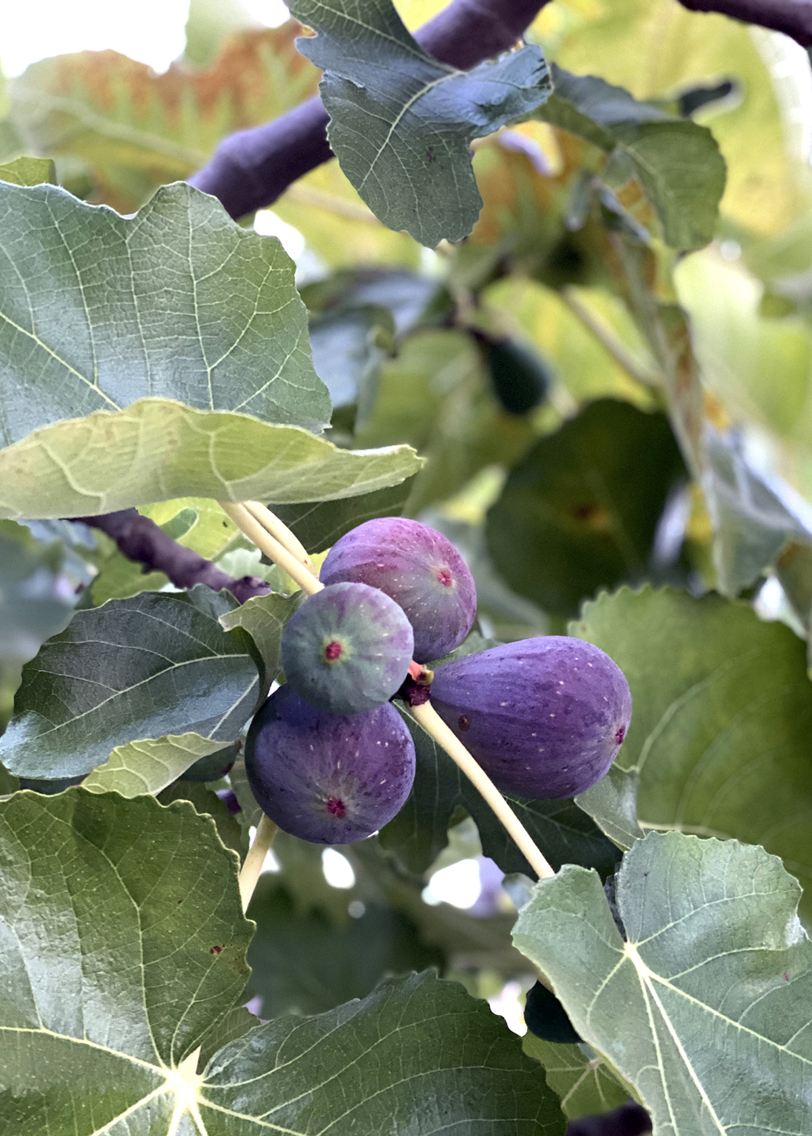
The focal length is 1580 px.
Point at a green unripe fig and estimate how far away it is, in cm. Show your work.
Position in the image: (347, 649)
Edges: (296, 692), (397, 604)
Apparent span = √((397 − 296)² + (692 − 604)²) = 134 px
Real span ≈ 3.5 cm
Depth = focal length × real span ÷ apparent span = 1580 × 3.5 ÷ 134 = 41.3 cm
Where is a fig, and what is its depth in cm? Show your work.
Position in the image: (538, 713)
Edges: (431, 692), (624, 731)
Apparent span = √((624 − 431)² + (731 − 692)²) = 197 px
Real span ≈ 5.5 cm
Depth = focal length × real span ÷ apparent span = 1580 × 5.5 ÷ 197 = 44.1 cm
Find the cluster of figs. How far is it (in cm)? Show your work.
Position in the image: (392, 654)
Edges: (263, 706), (628, 688)
Apparent span = √((628 − 263)² + (706 − 688)²) = 365 px
Real span ≈ 10.0 cm
Depth = focal length × real span ÷ apparent span = 1580 × 10.0 ÷ 365 = 43.3 cm
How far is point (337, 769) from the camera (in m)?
0.416
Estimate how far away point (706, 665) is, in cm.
59.8
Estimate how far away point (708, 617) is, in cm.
60.6
